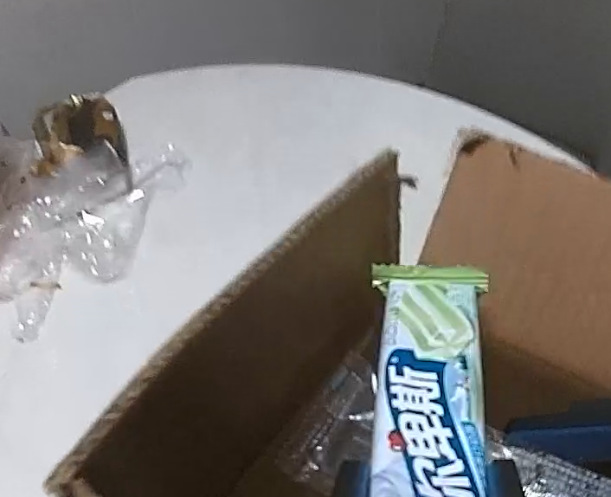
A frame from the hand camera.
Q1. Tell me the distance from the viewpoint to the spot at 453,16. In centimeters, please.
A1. 100.7 centimetres

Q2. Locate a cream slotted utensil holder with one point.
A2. No cream slotted utensil holder visible

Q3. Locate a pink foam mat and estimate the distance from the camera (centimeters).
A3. Not in this picture

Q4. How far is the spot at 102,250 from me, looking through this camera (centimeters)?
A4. 43.3 centimetres

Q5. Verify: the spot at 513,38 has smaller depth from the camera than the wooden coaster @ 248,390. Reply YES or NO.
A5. Not in this picture

